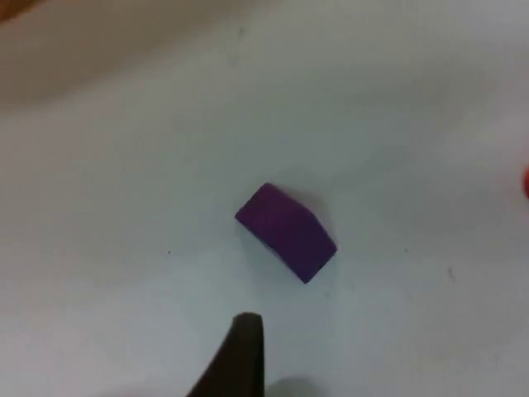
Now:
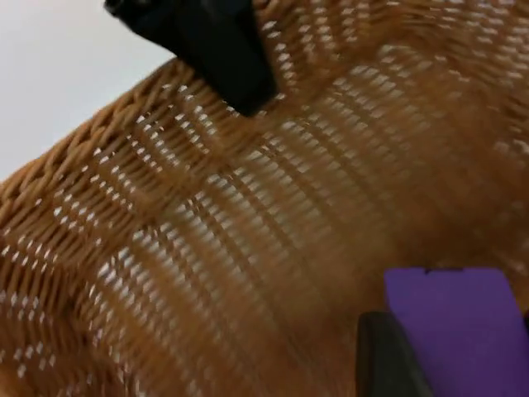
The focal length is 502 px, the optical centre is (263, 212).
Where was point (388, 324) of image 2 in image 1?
on the gripper
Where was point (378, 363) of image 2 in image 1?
on the gripper
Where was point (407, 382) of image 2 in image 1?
on the gripper
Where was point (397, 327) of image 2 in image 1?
on the gripper
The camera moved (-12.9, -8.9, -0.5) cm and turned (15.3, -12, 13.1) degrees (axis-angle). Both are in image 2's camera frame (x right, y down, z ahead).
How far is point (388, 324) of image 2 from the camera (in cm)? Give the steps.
Match in image 1: it moves with the camera, so can't triangulate
Depth by eye: about 10.7 cm
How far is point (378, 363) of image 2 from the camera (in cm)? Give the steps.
Match in image 1: it moves with the camera, so can't triangulate
Depth by eye: about 9.1 cm
